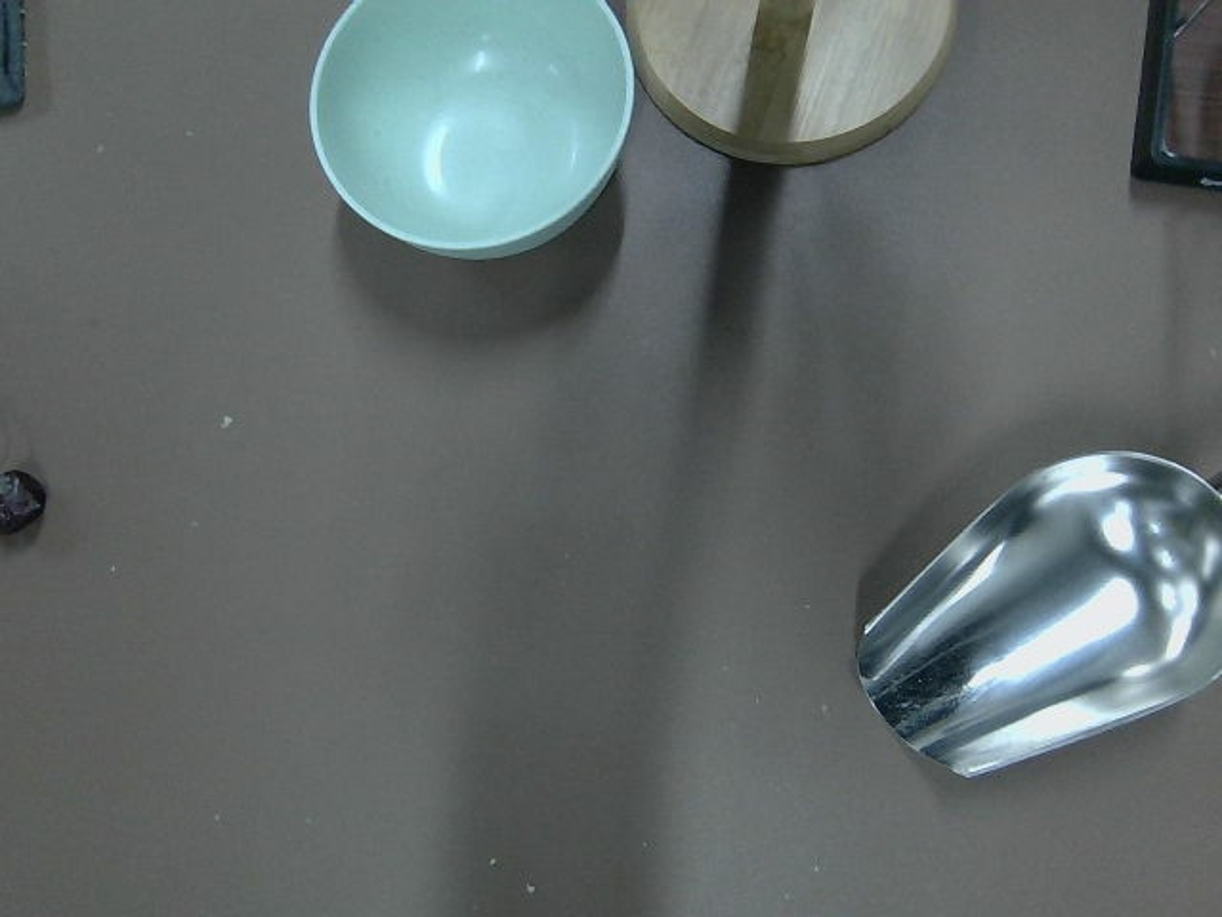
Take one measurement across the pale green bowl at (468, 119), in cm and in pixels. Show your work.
Real size ≈ 13.0 cm
Opposite edges: (312, 128), (627, 128)
Size in the image = 627 − 312 = 315 px
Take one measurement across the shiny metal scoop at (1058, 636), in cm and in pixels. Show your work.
Real size ≈ 9.6 cm
Opposite edges: (1005, 493), (1095, 733)
Size in the image = √((1095 − 1005)² + (733 − 493)²) = 256 px
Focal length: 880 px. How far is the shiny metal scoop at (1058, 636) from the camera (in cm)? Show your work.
Depth = focal length × real size ÷ size in the image = 880 × 9.6 ÷ 256 = 33.0 cm
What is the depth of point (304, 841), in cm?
37.8
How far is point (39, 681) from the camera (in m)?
0.398
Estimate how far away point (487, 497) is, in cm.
39.1
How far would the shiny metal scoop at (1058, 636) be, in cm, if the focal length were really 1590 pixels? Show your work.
Depth = focal length × real size ÷ size in the image = 1590 × 9.6 ÷ 256 = 59.6 cm
